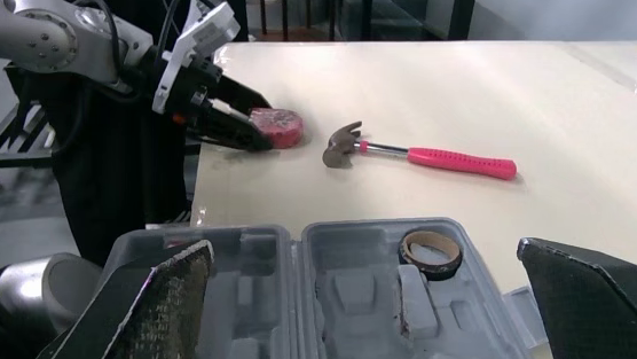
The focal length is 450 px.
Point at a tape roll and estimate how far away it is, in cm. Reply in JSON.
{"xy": [435, 272], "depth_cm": 29.5}
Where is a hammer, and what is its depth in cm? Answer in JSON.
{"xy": [344, 141], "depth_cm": 43.6}
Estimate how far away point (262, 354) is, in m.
0.25
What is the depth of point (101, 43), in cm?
38.3
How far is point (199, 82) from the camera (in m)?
0.41
